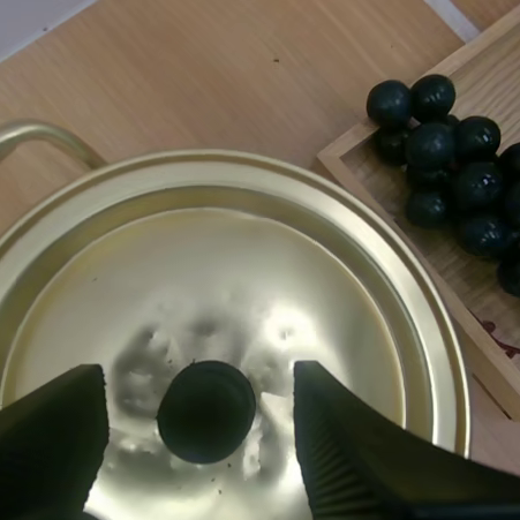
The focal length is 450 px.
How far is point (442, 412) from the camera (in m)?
0.15
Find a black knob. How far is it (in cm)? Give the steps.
Position in the image: (208, 413)
Opposite edges: (166, 392), (248, 433)
Apparent size = sqrt((248 - 166)^2 + (433 - 392)^2) = 92 px
Physical size: about 2.5 cm
Depth = focal length * physical size / apparent size = 450 * 2.5 / 92 = 12.2 cm
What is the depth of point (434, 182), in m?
0.20
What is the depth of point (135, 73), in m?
0.24
